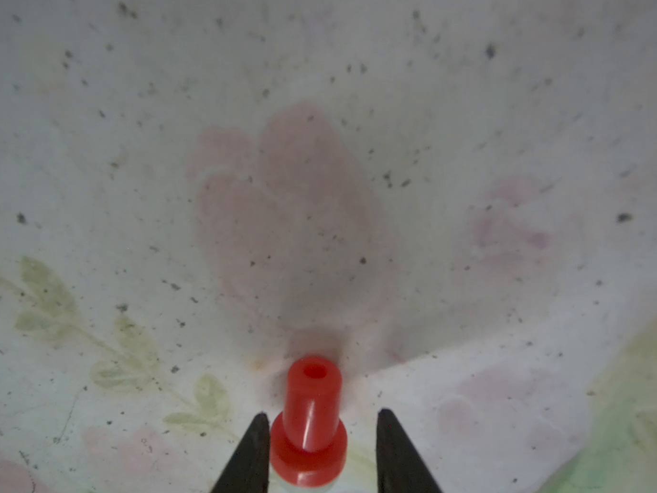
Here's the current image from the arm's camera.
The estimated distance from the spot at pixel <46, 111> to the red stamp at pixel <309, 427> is 106 mm.
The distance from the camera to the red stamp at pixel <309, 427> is 95 mm.
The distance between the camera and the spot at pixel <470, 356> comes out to 104 mm.
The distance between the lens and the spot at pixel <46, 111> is 79 mm.
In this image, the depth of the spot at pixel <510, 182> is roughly 79 mm.
